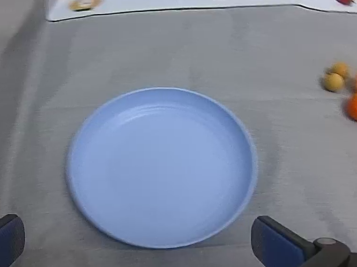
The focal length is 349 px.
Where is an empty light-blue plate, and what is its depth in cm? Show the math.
Location: (103, 149)
Opposite edges: (66, 168), (256, 168)
Apparent size = 256 − 66 = 190 px
Real size ≈ 19.3 cm
Distance from the camera = focal length × real size ÷ apparent size = 349 × 19.3 ÷ 190 = 35.5 cm
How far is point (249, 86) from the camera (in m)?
0.428
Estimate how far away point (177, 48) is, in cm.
48.0
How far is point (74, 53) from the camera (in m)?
0.491
